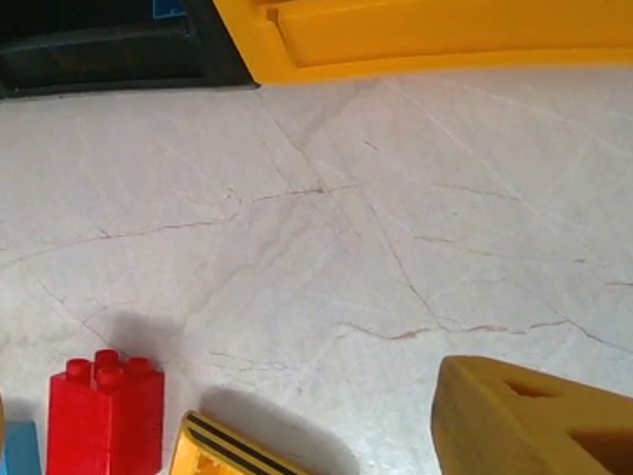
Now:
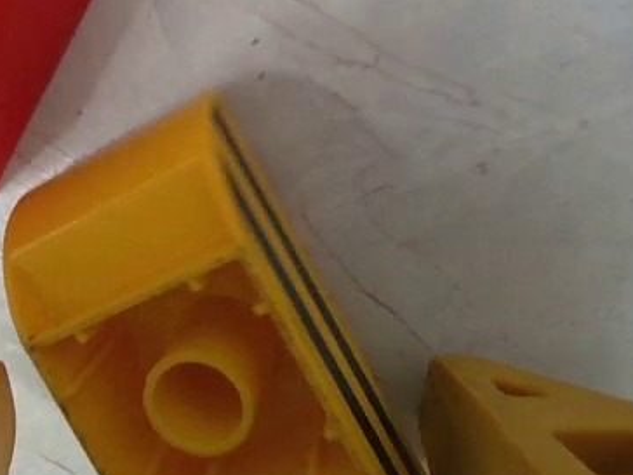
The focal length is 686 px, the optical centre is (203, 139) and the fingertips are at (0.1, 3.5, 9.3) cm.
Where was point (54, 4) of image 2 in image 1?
[149, 389]
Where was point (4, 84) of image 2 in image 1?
[148, 421]
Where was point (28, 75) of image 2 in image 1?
[153, 416]
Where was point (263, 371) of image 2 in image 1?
out of view
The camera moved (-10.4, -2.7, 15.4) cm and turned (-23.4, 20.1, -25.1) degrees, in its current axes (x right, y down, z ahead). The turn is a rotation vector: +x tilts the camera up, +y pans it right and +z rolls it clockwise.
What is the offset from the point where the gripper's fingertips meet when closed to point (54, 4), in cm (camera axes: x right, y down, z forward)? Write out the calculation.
Same point in image 1: (149, 389)
Lens distortion: small
Corrected for the turn = (149, 389) rotated by (23.4, -20.1, 25.1) degrees = (-145, 11)
Disparity in x = -145 − 54 = -199 px
Pixels from centre = -145 − 203 = -348 px
Depth = (focal length × move right − pixels from centre × move ahead) / disparity = (686 × (-10.4) − (-348) × 15.4) / (-199) = (-7134.4 − (-5359.2)) / (-199) = -1775.2 / (-199) = 8.9 cm
Right of the camera = (x − centre x) × depth / focal length = (54 − 203) × 8.9 / 686 = -1.9 cm
Down from the camera = (y − centre y) × depth / focal length = (4 − 139) × 8.9 / 686 = -1.8 cm
Offset = (right, down, depth) − fingertips = (-1.9, -1.8, 8.9) − (0.1, 3.5, 9.3) = (-2.0, -5.3, -0.4) cm
If I closed now, would that point be between the fingertips? no
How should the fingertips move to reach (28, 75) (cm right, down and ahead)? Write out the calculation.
Same point in image 1: (153, 416)
Lens distortion: small
Corrected for the turn = (153, 416) rotated by (23.4, -20.1, 25.1) degrees = (-150, 38)
Disparity in x = -150 − 28 = -178 px
Pixels from centre = -150 − 203 = -353 px
Depth = (focal length × move right − pixels from centre × move ahead) / disparity = (686 × (-10.4) − (-353) × 15.4) / (-178) = (-7134.4 − (-5436.2)) / (-178) = -1698.2 / (-178) = 9.5 cm
Right of the camera = (x − centre x) × depth / focal length = (28 − 203) × 9.5 / 686 = -2.4 cm
Down from the camera = (y − centre y) × depth / focal length = (75 − 139) × 9.5 / 686 = -0.9 cm
Offset = (right, down, depth) − fingertips = (-2.4, -0.9, 9.5) − (0.1, 3.5, 9.3) = (-2.5, -4.4, 0.2) cm
If I closed now, would that point be between the fingertips? no
